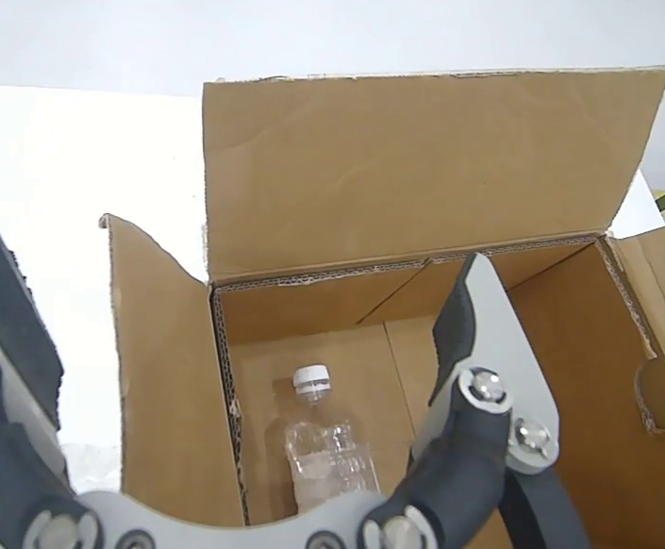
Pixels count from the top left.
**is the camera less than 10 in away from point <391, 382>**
no

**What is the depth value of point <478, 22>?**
It's 178.9 cm away.

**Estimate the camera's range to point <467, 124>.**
That's 27.3 cm.

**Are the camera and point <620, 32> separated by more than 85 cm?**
yes

